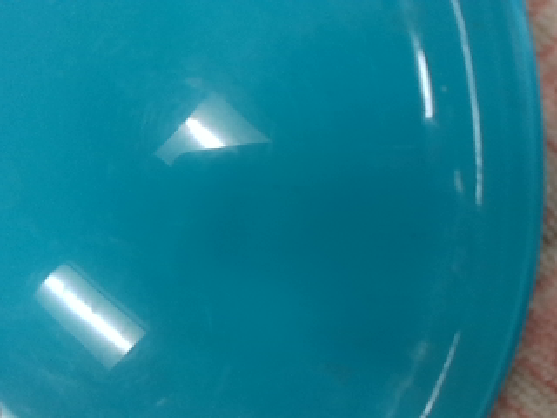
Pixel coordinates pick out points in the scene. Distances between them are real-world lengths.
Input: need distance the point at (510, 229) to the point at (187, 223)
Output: 4.8 cm
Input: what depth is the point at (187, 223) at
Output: 8.7 cm
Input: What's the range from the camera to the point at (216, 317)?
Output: 8.9 cm
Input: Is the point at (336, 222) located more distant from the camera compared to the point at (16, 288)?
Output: nope
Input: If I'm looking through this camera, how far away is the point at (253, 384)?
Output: 8.9 cm
